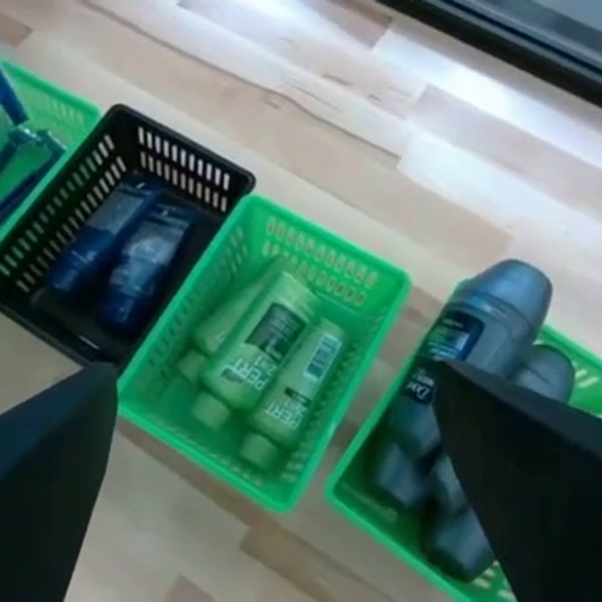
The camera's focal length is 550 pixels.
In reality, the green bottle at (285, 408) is 2.6 cm wide.
